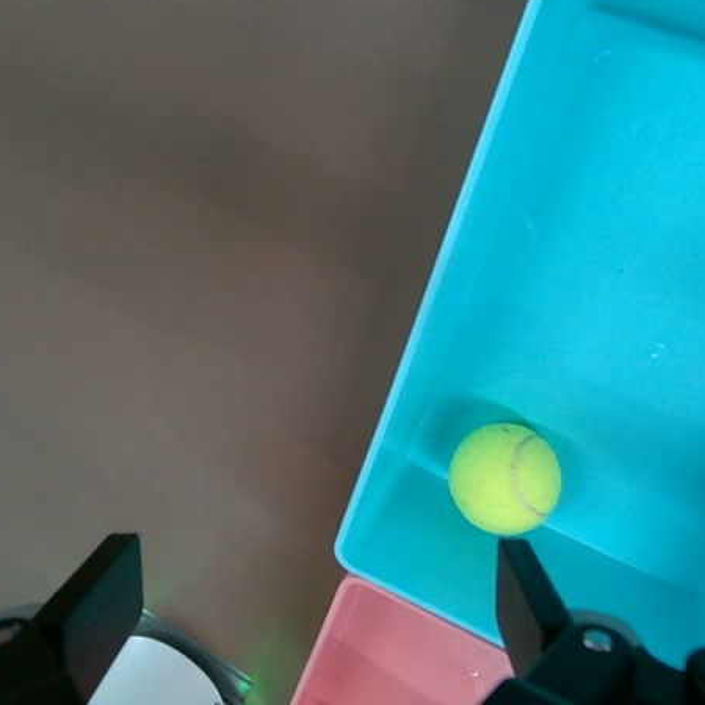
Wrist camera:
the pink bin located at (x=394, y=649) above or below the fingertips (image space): below
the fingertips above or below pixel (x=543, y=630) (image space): above
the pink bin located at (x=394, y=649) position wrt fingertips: 4 centimeters right, then 25 centimeters down, then 32 centimeters forward
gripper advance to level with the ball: 17 centimeters
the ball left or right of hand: right
